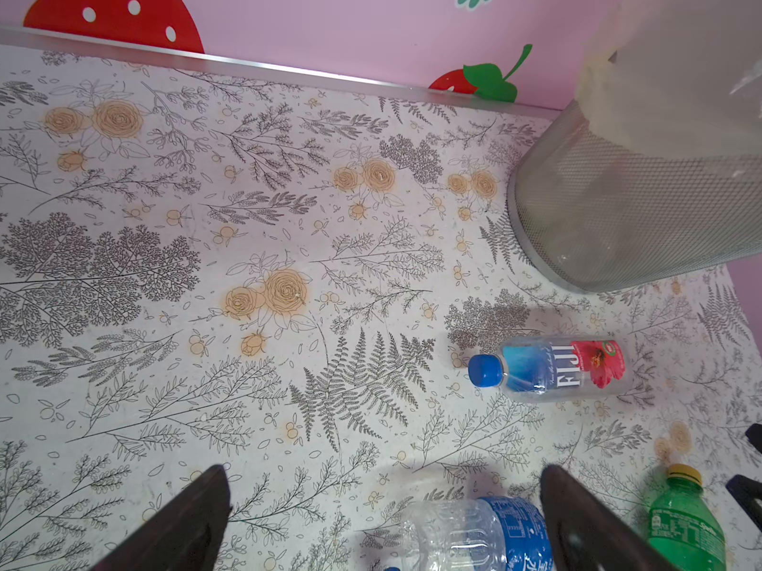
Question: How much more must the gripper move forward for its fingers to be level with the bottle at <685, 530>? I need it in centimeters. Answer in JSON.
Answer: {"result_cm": 13.6}

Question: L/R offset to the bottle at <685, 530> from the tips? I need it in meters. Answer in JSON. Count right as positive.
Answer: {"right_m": 0.316}

